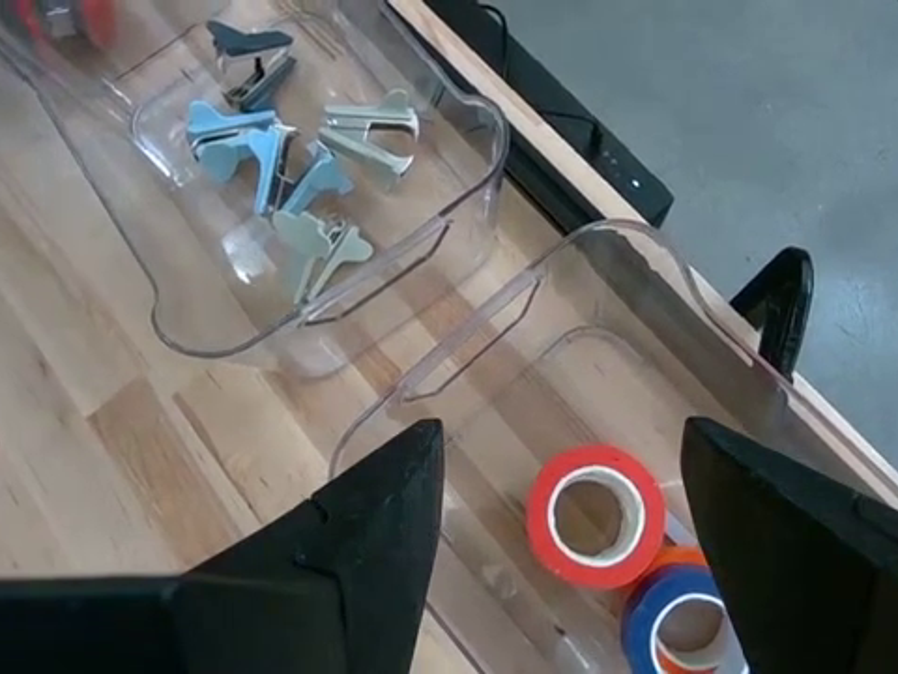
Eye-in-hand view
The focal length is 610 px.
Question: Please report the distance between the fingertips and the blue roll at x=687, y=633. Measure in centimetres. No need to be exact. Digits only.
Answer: 23

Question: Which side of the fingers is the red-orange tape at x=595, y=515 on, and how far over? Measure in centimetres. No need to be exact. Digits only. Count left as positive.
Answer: -3

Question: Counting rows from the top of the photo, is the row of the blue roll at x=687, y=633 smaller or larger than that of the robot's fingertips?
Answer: larger

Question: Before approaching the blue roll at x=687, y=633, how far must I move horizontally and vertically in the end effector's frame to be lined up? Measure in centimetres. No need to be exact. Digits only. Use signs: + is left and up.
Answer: (-7, -18)

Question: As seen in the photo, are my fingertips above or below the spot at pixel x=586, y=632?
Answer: above

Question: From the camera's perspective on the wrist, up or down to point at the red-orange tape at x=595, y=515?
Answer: down

